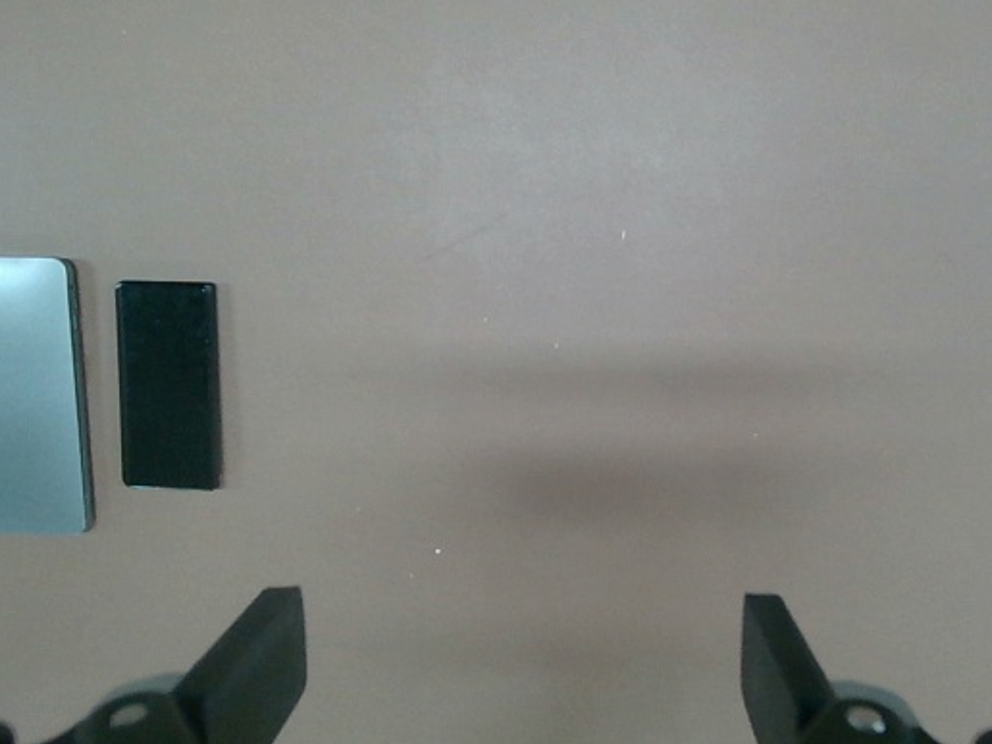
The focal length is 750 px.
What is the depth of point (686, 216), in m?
0.54
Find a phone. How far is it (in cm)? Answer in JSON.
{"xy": [166, 317], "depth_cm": 54.8}
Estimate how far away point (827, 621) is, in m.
0.57
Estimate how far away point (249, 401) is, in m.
0.56
